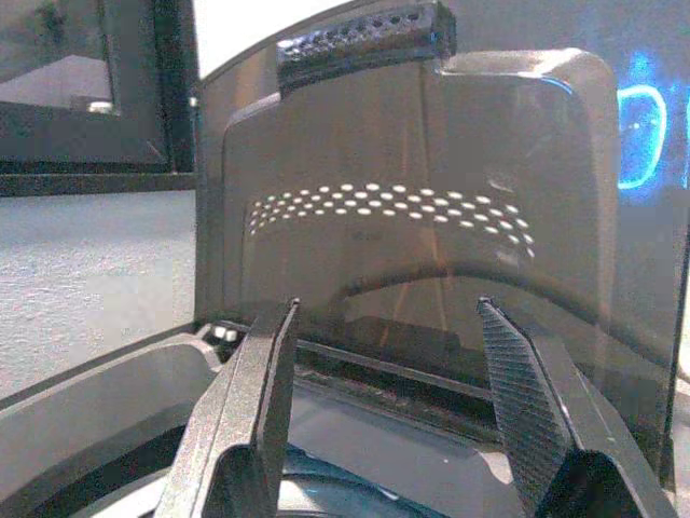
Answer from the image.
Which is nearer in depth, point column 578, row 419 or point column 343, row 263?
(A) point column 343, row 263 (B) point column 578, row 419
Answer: B
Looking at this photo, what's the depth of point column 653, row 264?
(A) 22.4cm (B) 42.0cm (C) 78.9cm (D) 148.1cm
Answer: A
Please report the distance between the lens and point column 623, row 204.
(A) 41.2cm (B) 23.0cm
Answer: B
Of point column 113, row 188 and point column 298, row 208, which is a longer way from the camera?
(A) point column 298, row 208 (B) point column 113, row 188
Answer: B
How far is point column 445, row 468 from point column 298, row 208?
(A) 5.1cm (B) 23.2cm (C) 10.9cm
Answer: B
